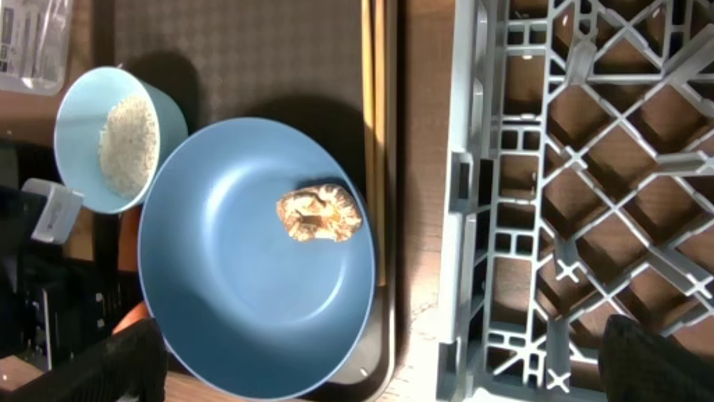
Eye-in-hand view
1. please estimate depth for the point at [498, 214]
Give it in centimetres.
30 centimetres or so.
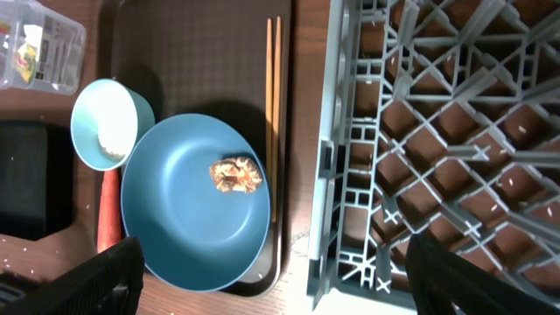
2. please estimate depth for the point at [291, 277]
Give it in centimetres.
34 centimetres or so.
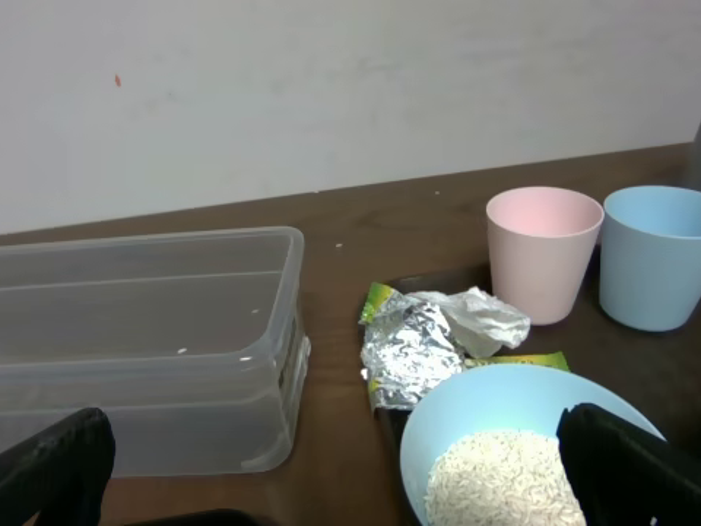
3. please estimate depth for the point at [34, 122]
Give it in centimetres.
54 centimetres or so.
